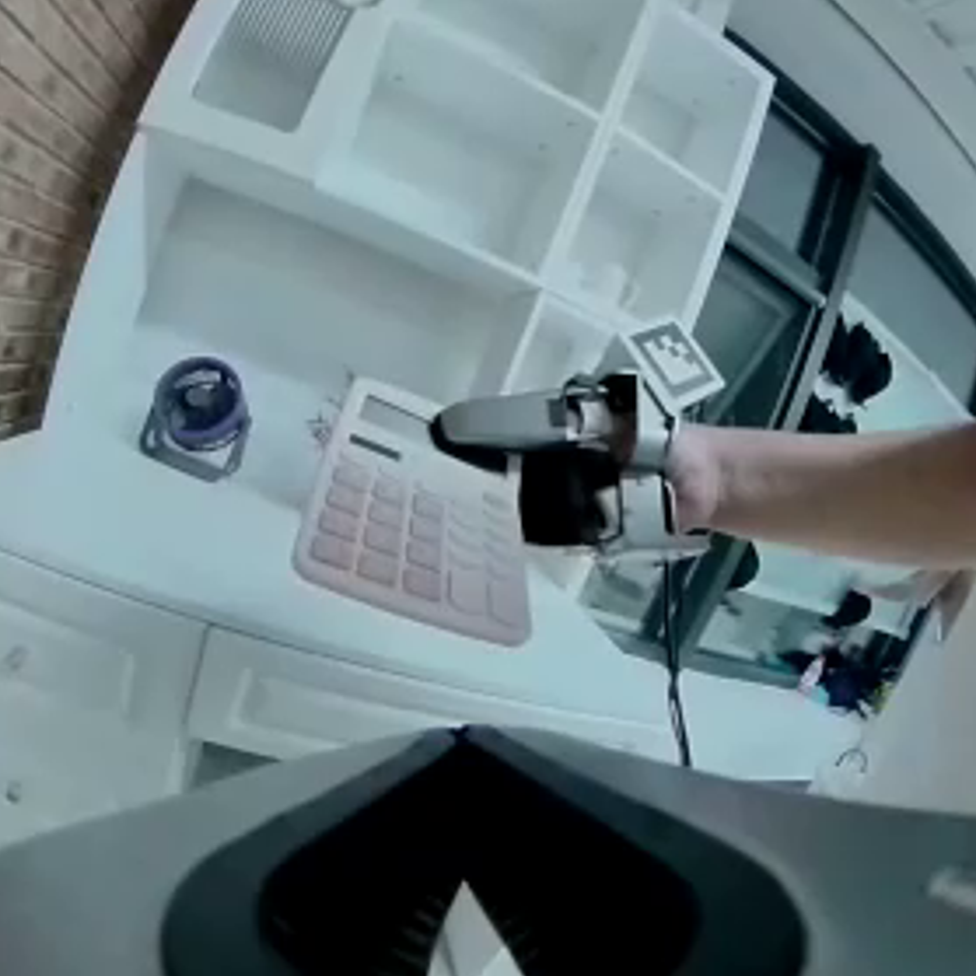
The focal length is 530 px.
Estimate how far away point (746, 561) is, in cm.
191.3
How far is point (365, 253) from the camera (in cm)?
101.7
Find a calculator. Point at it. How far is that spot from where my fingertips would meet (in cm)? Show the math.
Where the fingertips would meet: at (473, 723), depth ≈ 11.0 cm
Calculator: at (414, 526), depth ≈ 26.6 cm
Ahead = object depth − fingertip depth = 26.6 − 11.0 = 15.6 cm
Right of the fingertips ≈ -2.0 cm
Down from the fingertips ≈ -3.0 cm
Total distance = √(ahead² + right² + down²) = √(15.6² + (-2.0)² + (-3.0)²) = 16.0 cm
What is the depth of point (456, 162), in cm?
98.3
